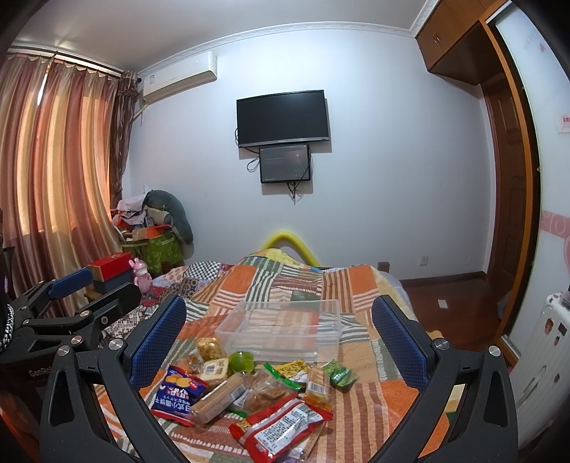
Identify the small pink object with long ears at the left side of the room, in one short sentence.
It looks like a pink toy rabbit.
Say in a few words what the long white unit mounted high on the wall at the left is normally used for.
Cooling or heating the room's air
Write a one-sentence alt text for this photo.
A gripper's view of a bedroom with packaged snacks and a clear plastic bin on a striped, patterned bedspread.
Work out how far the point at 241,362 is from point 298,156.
1.51 m.
